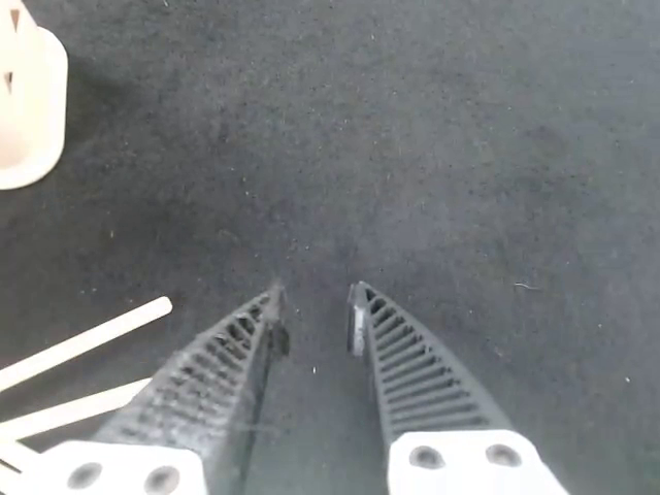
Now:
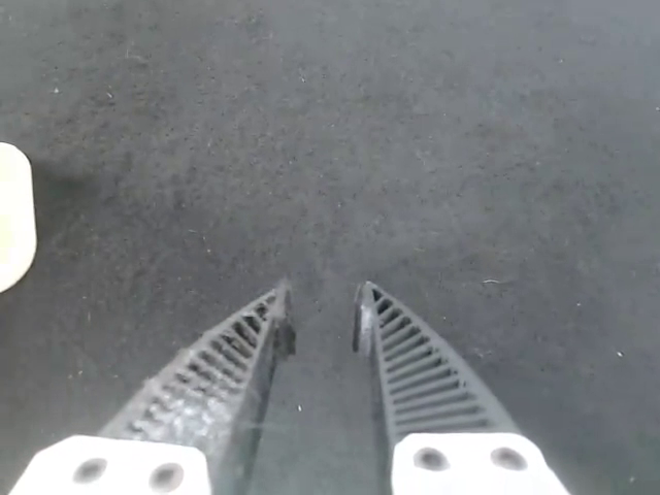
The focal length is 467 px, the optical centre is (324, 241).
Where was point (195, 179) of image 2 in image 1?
[244, 116]
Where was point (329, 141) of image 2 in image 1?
[389, 108]
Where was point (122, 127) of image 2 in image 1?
[173, 41]
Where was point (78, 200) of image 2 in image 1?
[116, 109]
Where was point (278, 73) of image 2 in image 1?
[349, 24]
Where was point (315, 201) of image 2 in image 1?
[364, 167]
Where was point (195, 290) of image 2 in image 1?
[227, 230]
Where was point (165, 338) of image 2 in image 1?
[189, 273]
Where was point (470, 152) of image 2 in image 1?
[527, 152]
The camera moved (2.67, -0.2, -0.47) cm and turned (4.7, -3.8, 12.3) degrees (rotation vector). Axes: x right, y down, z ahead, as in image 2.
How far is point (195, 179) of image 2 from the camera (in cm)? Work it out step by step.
Match in image 1: (244, 116)
Lens distortion: small
With the camera's turn undone = (244, 116) rotated by (-4.7, 3.8, -12.3) degrees = (256, 173)
Parallax in x = 256 - 195 = 61 px
Pixels from centre = 256 - 324 = -68 px
Depth = (focal length * move right - pixels from centre * move ahead) / parallax = (467 * 2.67 - (-68) * (-0.47)) / 61 = (1246.89 - 31.96) / 61 = 1214.93 / 61 = 19.9 cm
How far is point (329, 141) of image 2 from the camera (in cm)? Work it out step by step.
Match in image 1: (389, 108)
Lens distortion: small
With the camera's turn undone = (389, 108) rotated by (-4.7, 3.8, -12.3) degrees = (393, 133)
Parallax in x = 393 - 329 = 64 px
Pixels from centre = 393 - 324 = 69 px
Depth = (focal length * move right - pixels from centre * move ahead) / parallax = (467 * 2.67 - 69 * (-0.47)) / 64 = (1246.89 - (-32.43)) / 64 = 1279.32 / 64 = 20.0 cm
